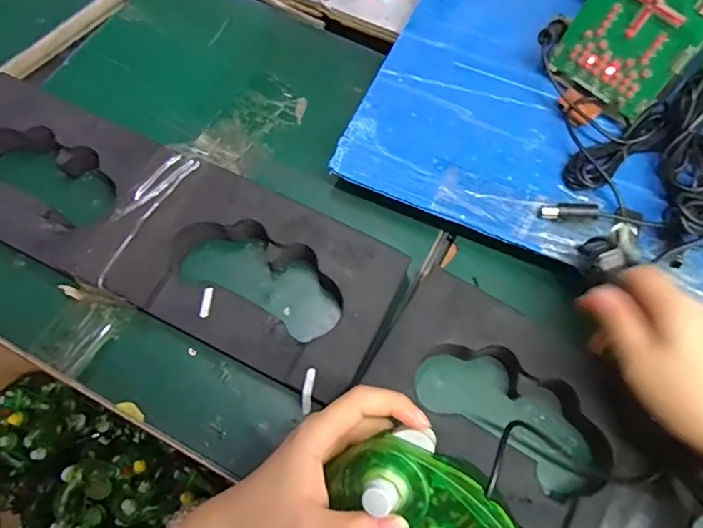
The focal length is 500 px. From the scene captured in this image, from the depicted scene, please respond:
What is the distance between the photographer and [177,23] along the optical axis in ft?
1.678

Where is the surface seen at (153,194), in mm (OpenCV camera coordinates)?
(-158, -56, 407)

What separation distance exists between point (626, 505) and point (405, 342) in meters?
0.172

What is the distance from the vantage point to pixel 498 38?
1.546ft

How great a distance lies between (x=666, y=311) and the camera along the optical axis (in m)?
0.286

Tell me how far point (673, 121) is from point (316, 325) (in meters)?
0.338

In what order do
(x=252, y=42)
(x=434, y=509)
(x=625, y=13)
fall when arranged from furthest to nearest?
1. (x=252, y=42)
2. (x=625, y=13)
3. (x=434, y=509)

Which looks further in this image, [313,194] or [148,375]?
[313,194]

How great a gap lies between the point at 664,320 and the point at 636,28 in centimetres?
23.4

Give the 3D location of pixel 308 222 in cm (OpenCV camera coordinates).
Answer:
(-3.3, -3.2, 39.6)

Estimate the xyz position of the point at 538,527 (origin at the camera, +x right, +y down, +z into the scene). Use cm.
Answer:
(11.9, 16.8, 31.9)

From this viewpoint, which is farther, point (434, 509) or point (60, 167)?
point (60, 167)

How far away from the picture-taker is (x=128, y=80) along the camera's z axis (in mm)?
485

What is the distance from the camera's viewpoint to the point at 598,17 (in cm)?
39.0

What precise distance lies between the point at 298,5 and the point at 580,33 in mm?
291

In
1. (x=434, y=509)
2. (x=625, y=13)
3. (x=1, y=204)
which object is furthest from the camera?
(x=1, y=204)

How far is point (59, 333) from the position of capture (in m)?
0.398

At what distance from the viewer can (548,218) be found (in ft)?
1.277

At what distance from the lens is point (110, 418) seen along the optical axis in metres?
1.022

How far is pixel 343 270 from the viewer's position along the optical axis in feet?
1.230

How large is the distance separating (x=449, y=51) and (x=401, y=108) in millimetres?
87

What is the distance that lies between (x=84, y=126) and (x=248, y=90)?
148 millimetres

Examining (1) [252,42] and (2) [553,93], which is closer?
(2) [553,93]
